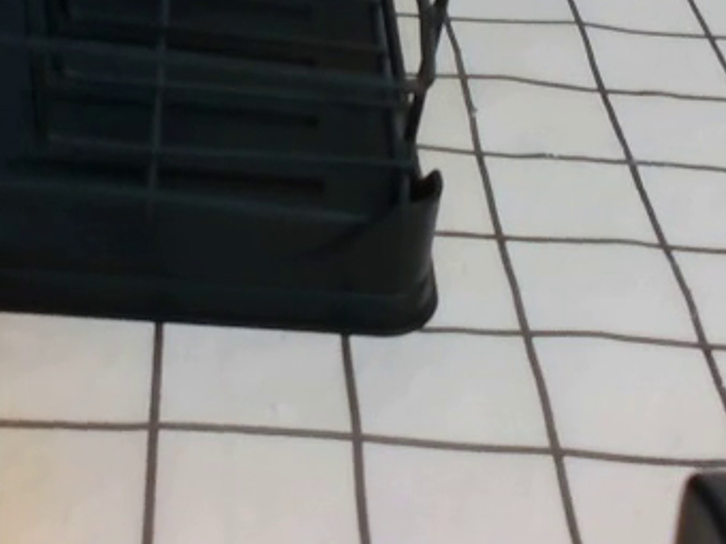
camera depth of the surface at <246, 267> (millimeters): 347
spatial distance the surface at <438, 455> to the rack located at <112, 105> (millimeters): 149
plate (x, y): Plate not visible
